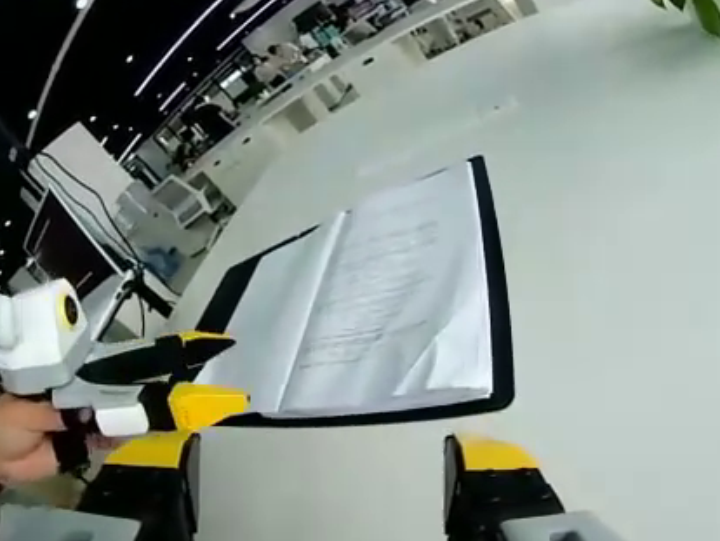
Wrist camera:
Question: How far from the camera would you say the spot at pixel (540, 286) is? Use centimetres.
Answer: around 25.2cm

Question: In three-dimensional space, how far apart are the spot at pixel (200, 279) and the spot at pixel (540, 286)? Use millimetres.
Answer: around 692mm

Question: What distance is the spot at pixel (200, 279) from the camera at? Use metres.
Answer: around 0.749m

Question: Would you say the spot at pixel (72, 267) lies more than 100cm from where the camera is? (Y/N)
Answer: N

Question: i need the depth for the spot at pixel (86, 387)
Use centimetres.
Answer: around 18.5cm

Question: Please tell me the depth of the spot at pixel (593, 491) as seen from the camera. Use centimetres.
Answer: around 13.6cm

